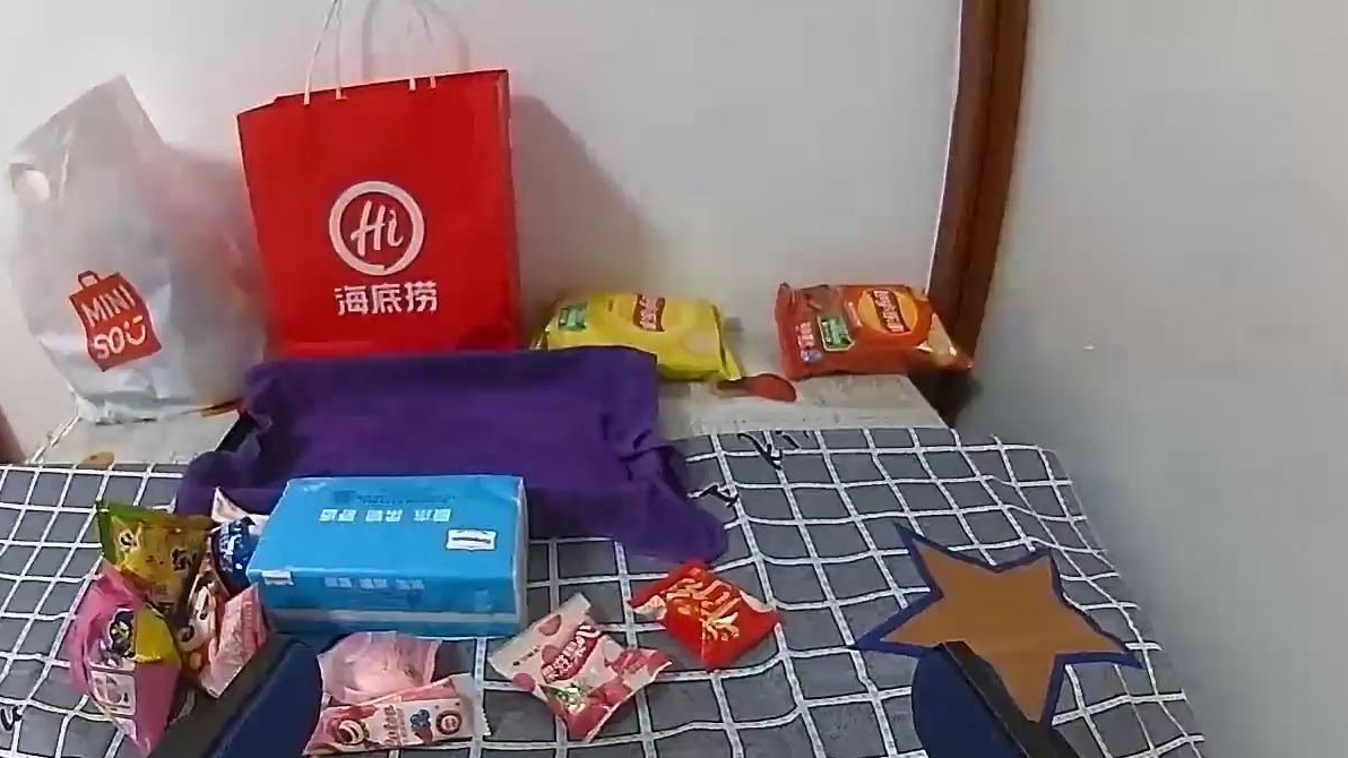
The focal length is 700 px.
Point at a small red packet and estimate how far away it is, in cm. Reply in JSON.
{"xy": [694, 604], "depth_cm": 37.3}
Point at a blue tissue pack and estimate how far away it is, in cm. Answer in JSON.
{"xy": [412, 553], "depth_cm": 35.7}
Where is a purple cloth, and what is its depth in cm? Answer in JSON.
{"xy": [569, 421], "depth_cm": 56.3}
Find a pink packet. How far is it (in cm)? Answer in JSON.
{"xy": [117, 645], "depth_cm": 28.1}
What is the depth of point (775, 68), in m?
0.596
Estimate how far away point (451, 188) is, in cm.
52.8
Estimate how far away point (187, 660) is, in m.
0.318
